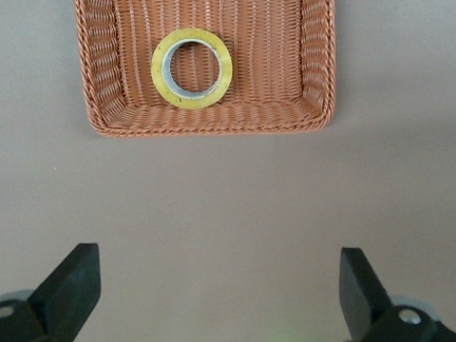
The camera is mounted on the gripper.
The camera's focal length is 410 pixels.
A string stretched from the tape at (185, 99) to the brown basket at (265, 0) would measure 19 centimeters.
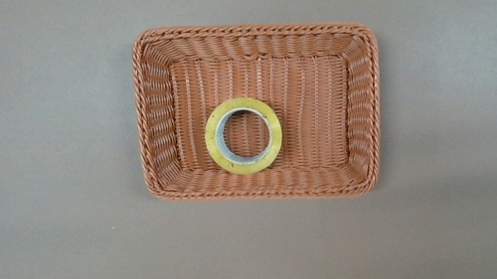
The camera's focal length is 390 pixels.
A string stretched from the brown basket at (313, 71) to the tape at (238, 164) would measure 18 centimeters.
